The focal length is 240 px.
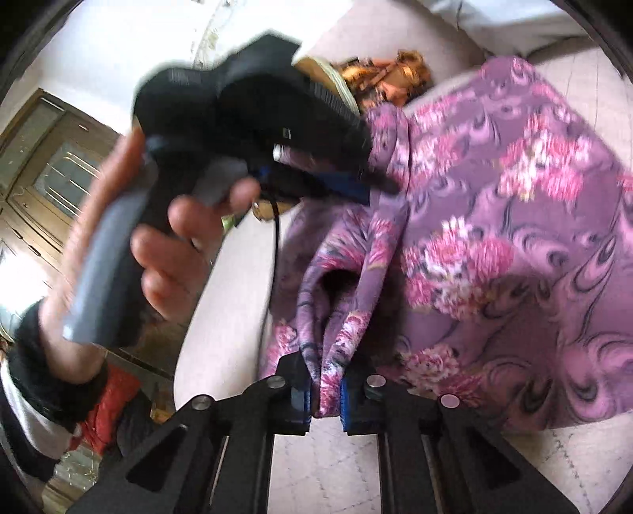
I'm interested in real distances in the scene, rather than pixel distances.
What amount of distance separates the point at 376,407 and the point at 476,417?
3.7 centimetres

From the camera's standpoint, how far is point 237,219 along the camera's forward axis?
81.1 cm

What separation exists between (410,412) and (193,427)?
0.230 feet

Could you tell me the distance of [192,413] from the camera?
0.063 metres

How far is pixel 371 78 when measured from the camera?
0.968 ft

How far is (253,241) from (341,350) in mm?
532

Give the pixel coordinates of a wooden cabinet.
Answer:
(52,174)

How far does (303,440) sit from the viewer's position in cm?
16.6

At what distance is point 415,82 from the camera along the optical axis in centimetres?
27.2

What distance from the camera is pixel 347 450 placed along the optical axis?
5.27 inches

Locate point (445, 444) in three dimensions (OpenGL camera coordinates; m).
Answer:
(0.039, -0.054, -0.054)

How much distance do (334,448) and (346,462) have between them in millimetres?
16

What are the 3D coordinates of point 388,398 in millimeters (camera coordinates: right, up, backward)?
(24, -45, -74)

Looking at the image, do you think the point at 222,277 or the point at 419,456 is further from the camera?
the point at 222,277

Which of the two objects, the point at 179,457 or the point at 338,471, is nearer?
the point at 179,457

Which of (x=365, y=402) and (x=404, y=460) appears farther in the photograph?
(x=365, y=402)

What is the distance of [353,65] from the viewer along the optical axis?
0.992 ft

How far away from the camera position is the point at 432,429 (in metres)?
0.065
